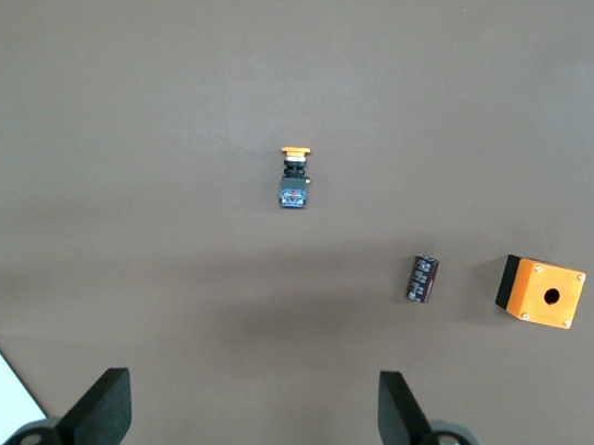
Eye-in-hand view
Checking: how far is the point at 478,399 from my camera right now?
approx. 635 millimeters
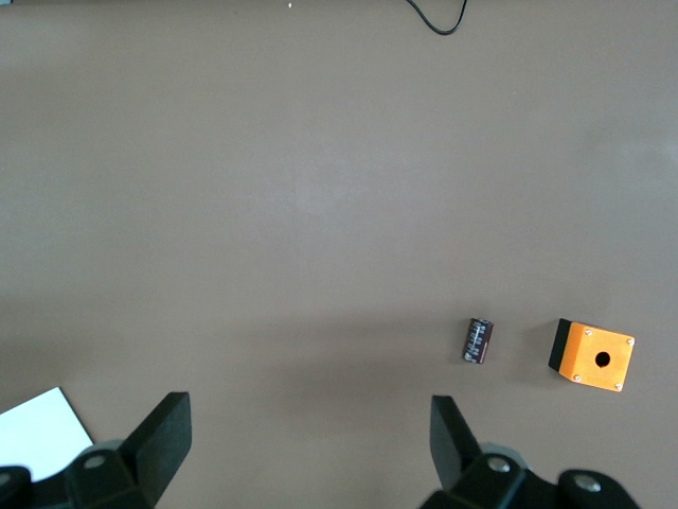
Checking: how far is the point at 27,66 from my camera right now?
approx. 597 millimeters
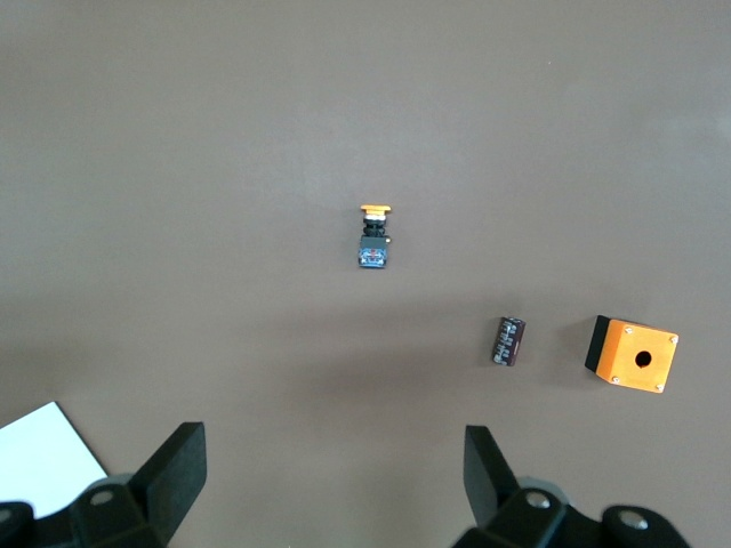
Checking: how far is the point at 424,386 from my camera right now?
approx. 613 millimeters
